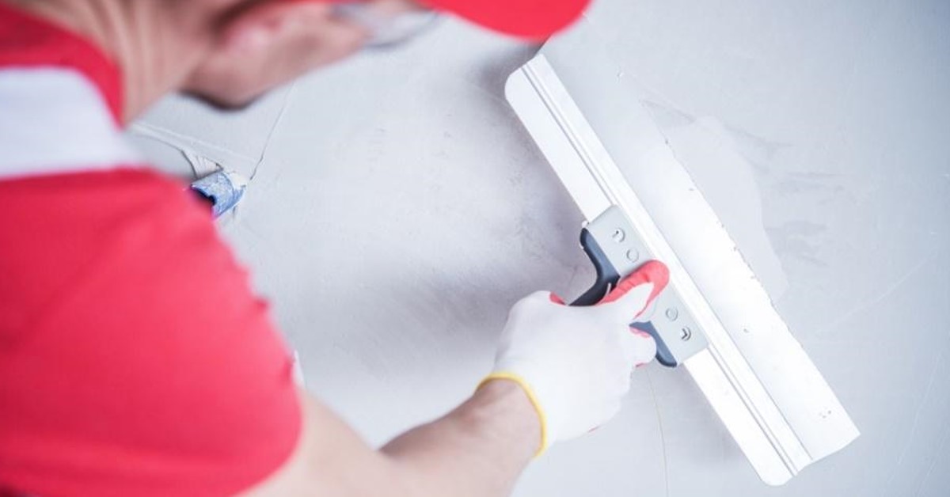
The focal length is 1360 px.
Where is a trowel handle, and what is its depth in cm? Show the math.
Position in the image: (608, 285)
Opposite edges: (580, 231), (670, 367)
Size in the image = sqrt((670 - 580)**2 + (367 - 231)**2) = 163 px
Real size ~ 19.1 cm
Depth = focal length * real size / size in the image = 1360 * 19.1 / 163 = 159.4 cm
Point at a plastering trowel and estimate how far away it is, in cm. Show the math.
Position in the image: (695, 261)
Opposite edges: (536, 56), (813, 459)
Size in the image = sqrt((813 - 536)**2 + (459 - 56)**2) = 489 px
Real size ~ 56.2 cm
Depth = focal length * real size / size in the image = 1360 * 56.2 / 489 = 156.3 cm
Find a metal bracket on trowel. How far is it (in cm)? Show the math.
Position in the image: (621, 263)
Opposite edges: (590, 222), (688, 358)
Size in the image = sqrt((688 - 590)**2 + (358 - 222)**2) = 168 px
Real size ~ 19.2 cm
Depth = focal length * real size / size in the image = 1360 * 19.2 / 168 = 155.4 cm
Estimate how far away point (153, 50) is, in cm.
108.9
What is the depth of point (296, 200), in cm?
170.3
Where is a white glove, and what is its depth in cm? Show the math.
Position in the image: (578, 353)
Opposite edges: (530, 398), (665, 269)
Size in the image = sqrt((665 - 530)**2 + (398 - 269)**2) = 187 px
Real size ~ 21.0 cm
Depth = focal length * real size / size in the image = 1360 * 21.0 / 187 = 152.7 cm
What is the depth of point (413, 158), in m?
1.667
